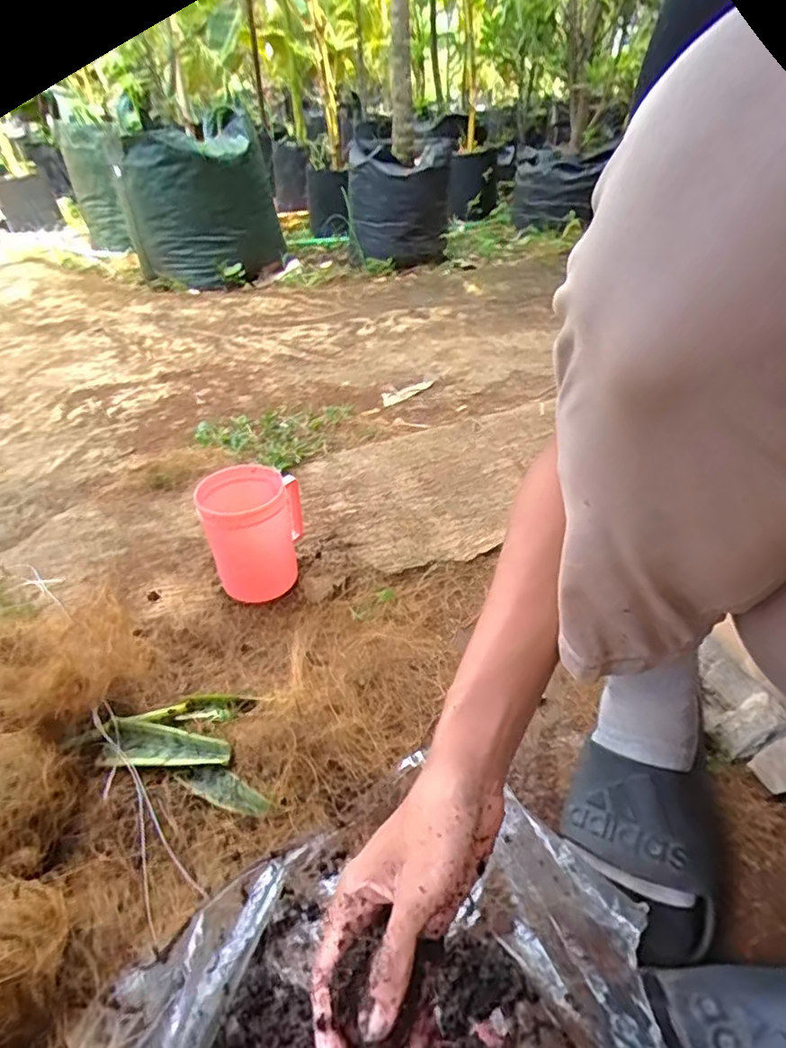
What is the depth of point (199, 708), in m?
0.56
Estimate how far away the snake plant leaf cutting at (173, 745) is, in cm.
53.4
